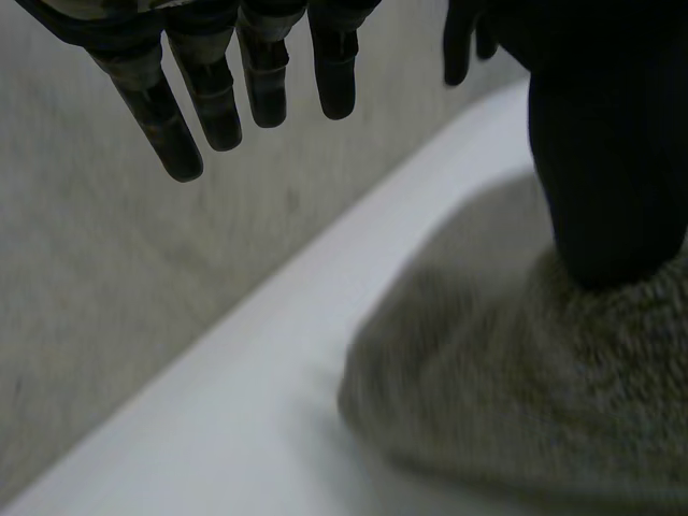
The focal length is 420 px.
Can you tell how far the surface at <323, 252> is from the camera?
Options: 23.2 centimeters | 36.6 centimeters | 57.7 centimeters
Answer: 57.7 centimeters
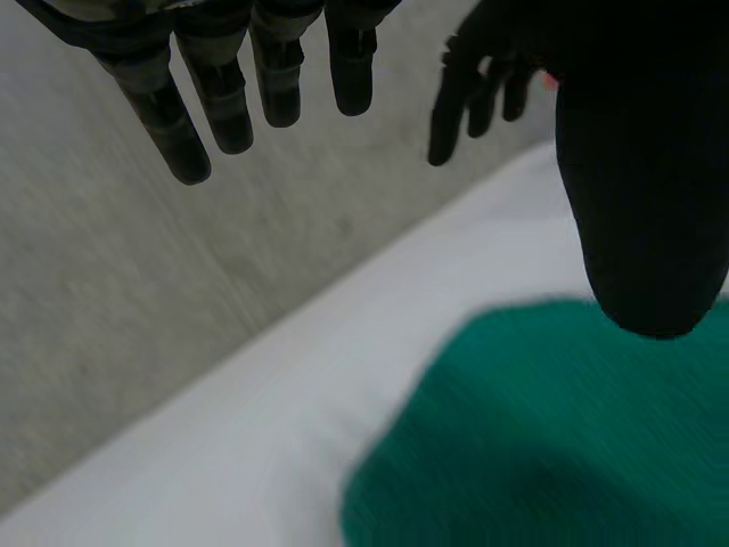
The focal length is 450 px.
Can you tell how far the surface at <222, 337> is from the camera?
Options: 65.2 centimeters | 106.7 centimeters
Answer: 65.2 centimeters
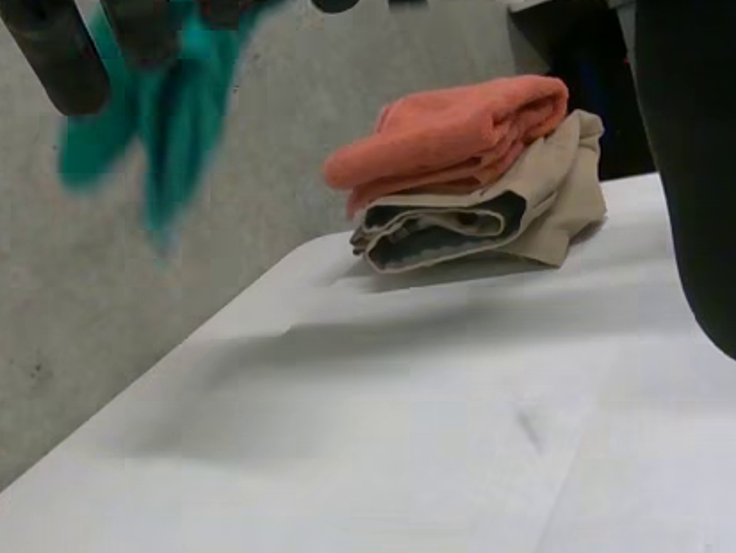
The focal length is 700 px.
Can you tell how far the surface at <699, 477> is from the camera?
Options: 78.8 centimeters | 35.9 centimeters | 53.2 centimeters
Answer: 35.9 centimeters
